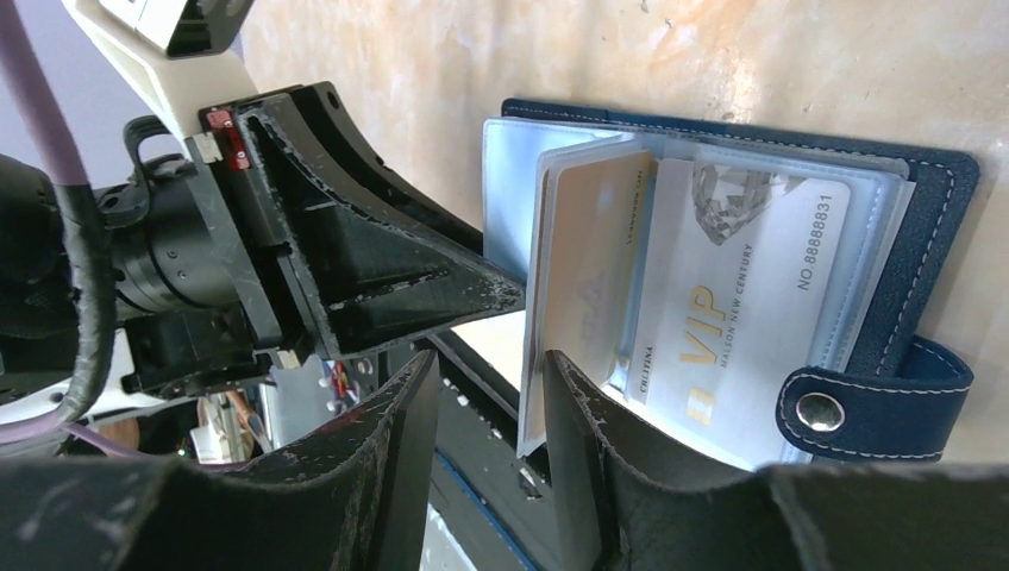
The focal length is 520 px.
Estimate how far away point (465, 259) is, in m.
0.199
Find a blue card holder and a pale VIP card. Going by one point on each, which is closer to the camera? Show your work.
Blue card holder: pixel (877, 411), depth ~ 11.2 cm
Pale VIP card: pixel (747, 225), depth ~ 14.1 cm
Depths: 11.2 < 14.1
Closer to the camera: blue card holder
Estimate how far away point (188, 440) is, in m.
1.264
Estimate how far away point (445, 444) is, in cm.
34.3
